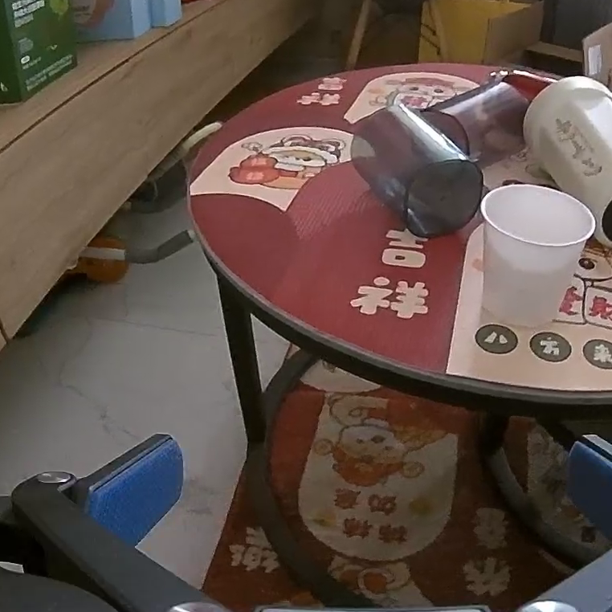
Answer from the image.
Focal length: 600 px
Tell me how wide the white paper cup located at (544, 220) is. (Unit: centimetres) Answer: Roughly 5.4 cm
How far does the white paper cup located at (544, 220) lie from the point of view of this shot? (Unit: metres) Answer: Roughly 0.355 m
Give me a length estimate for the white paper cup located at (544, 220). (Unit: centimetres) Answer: Roughly 8.6 cm
